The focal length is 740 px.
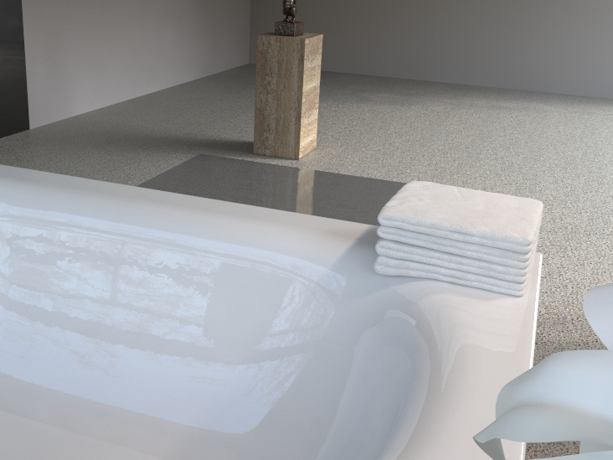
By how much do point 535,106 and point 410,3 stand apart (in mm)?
1727

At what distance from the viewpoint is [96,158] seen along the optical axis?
4125mm

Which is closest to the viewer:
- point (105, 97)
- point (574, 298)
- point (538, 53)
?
point (574, 298)

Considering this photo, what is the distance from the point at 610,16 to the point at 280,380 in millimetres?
6169

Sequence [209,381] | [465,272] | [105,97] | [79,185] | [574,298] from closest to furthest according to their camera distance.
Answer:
[465,272] → [209,381] → [79,185] → [574,298] → [105,97]

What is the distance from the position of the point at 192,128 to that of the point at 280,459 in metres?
3.58

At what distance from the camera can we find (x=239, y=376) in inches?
69.6

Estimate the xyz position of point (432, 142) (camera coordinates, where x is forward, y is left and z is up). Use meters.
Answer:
(4.92, -0.83, 0.58)

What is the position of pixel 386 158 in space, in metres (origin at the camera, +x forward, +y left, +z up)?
(4.47, -0.48, 0.43)

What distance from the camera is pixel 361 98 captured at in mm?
6318

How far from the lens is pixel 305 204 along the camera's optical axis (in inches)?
141

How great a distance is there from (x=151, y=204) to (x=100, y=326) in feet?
1.10

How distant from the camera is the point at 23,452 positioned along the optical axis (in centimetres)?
170

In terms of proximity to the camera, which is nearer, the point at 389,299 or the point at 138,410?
the point at 389,299

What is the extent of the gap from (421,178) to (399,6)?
3707 millimetres

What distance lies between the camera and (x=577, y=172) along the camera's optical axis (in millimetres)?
4410

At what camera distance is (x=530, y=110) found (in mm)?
6204

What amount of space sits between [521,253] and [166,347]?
0.88 metres

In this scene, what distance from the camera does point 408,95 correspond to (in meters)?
6.59

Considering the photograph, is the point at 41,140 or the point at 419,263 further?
the point at 41,140

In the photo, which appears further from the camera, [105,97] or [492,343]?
[105,97]

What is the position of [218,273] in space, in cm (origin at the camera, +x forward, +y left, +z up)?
(181, 22, -11)

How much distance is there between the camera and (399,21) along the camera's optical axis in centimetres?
732
